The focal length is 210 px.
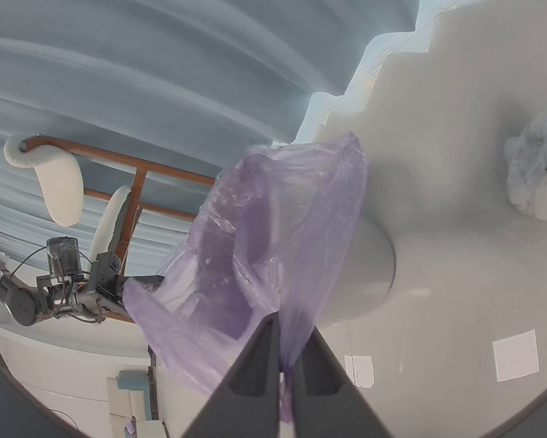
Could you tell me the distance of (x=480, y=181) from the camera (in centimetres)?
20.0

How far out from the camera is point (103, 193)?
2.220ft

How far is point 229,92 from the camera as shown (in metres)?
0.439

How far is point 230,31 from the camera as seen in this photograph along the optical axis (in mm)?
352

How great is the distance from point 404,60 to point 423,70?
0.067m

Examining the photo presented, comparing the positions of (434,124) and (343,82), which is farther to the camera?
(343,82)

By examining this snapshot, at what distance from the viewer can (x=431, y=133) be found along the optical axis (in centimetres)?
27.1

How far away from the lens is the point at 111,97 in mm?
417

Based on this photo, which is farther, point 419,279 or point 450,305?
point 419,279

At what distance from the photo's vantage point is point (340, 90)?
16.62 inches

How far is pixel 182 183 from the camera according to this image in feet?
2.413

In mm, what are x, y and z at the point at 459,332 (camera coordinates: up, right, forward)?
(-149, 234, 187)

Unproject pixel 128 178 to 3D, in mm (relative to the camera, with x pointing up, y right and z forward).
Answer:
(148, -554, 697)

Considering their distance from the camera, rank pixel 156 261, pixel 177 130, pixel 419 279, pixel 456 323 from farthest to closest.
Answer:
pixel 156 261 → pixel 177 130 → pixel 419 279 → pixel 456 323

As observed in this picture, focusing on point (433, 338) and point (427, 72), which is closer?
point (433, 338)

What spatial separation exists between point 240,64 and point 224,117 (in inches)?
6.40

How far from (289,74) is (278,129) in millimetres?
149

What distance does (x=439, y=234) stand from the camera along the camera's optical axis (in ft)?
0.791

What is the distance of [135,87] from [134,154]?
0.639ft

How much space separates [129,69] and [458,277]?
0.693 meters

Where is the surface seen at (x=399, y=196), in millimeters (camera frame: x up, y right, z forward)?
(35, 208, 306)

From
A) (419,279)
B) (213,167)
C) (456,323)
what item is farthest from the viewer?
(213,167)

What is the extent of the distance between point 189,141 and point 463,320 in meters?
0.706
